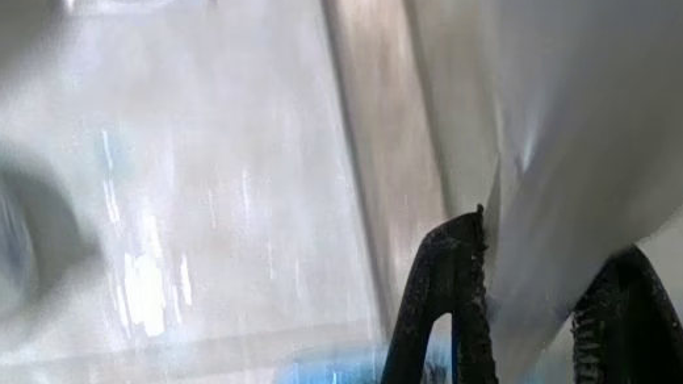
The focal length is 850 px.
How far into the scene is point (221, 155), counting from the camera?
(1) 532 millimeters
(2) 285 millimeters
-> 1
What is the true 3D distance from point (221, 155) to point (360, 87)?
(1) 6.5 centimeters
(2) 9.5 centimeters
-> 2
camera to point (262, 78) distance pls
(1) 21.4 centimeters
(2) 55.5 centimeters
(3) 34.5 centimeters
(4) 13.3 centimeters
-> 2
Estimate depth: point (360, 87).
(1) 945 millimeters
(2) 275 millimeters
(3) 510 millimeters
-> 3
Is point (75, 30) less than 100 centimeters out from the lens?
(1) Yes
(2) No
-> 1
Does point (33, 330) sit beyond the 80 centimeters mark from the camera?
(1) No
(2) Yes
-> 1
